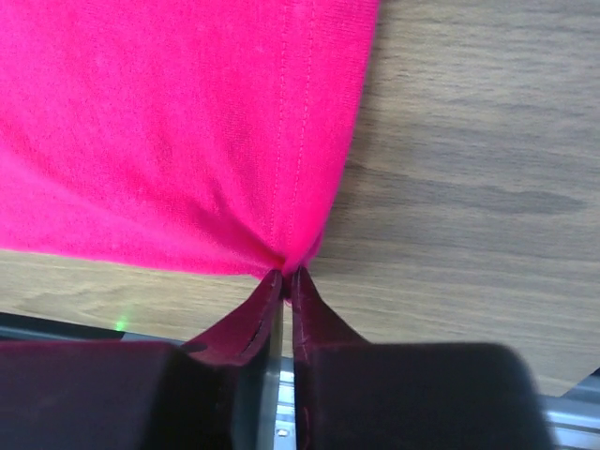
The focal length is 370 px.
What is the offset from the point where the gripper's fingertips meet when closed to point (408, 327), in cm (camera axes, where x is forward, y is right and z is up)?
(2.3, 5.5, -2.7)

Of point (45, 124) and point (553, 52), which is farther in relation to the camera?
point (45, 124)

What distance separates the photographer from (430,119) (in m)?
0.105

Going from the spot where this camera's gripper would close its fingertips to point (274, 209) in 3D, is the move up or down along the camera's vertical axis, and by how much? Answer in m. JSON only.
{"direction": "up", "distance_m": 0.026}

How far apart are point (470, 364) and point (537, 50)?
0.090 metres

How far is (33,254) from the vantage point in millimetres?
167

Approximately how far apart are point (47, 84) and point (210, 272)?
86 mm

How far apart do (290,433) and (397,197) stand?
22.3 centimetres

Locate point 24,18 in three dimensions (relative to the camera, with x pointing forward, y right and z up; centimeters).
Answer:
(9.8, -7.4, 5.6)

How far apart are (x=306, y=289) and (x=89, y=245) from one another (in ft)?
0.326

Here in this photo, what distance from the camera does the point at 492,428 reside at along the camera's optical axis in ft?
0.095

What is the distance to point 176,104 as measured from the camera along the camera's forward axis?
109 mm

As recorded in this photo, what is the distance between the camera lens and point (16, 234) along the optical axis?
0.155 m

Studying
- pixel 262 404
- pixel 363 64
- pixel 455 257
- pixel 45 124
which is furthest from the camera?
pixel 455 257

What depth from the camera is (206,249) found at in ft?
0.475

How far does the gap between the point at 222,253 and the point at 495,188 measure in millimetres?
99

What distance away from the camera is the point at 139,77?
0.105m

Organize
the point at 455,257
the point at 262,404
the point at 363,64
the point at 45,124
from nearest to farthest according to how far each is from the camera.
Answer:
1. the point at 262,404
2. the point at 363,64
3. the point at 45,124
4. the point at 455,257

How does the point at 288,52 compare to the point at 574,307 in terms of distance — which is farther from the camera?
the point at 574,307

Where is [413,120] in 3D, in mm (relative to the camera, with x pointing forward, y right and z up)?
(105, 32, 31)

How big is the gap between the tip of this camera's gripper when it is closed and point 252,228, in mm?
27

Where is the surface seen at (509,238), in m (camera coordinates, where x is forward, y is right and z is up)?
(0.130, 0.074, -0.004)

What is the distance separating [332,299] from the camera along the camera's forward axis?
16.5 centimetres

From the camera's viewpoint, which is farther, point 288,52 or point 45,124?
point 45,124

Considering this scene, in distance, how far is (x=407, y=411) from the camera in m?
0.030

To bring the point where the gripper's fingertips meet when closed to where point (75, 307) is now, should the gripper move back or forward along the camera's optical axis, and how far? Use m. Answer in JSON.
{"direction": "forward", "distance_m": 0.045}

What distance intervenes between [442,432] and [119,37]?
0.374 ft
